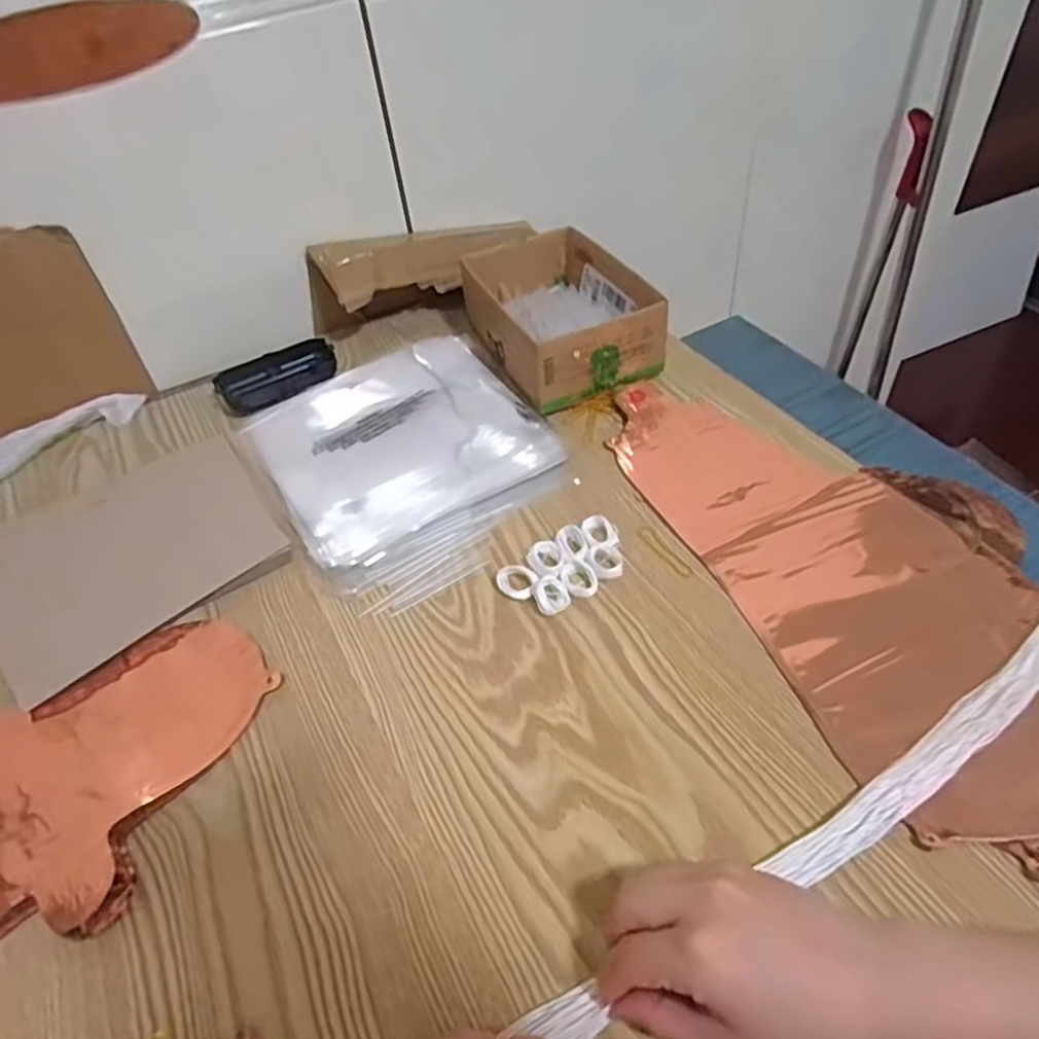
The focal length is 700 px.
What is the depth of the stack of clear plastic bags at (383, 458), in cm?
58.0
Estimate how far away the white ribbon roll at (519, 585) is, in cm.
47.8
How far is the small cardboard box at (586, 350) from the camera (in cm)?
65.6
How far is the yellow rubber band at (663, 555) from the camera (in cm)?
49.0
